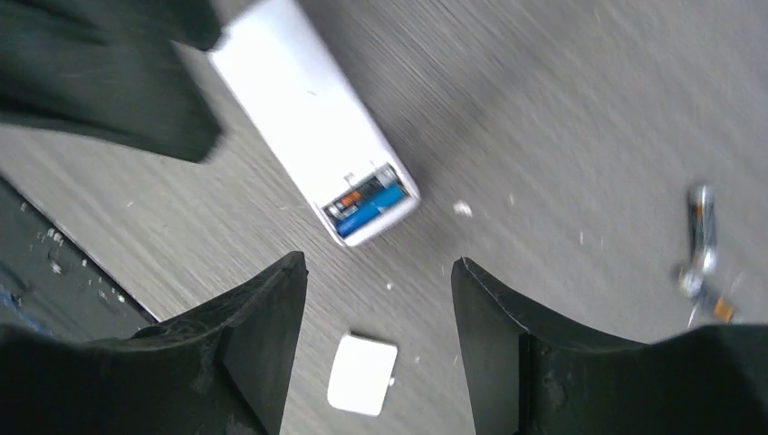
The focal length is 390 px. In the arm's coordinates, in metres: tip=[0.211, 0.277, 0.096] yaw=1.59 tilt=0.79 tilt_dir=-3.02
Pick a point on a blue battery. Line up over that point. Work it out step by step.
Blue battery: pixel (388, 198)
Going straight down, the gripper lands at: (394, 234)
Offset right in the image ~ -0.003 m
Offset up in the image ~ 0.022 m
Image right, in the arm's axes = (cos(yaw), sin(yaw)) = (cos(1.59), sin(1.59)) = (-0.019, 1.000)
Image up, in the arm's axes = (-sin(yaw), cos(yaw)) = (-1.000, -0.019)
Move = offset right * image right + offset up * image up = -0.003 * (-0.019, 1.000) + 0.022 * (-1.000, -0.019) = (-0.022, -0.003) m
Target = tip + move = (0.211, 0.277) + (-0.022, -0.003) = (0.189, 0.274) m
Distance to move = sqrt((-0.022)**2 + (-0.003)**2) = 0.022 m
Lined up already (within 0.02 m)? 0.022 >= 0.02, so no
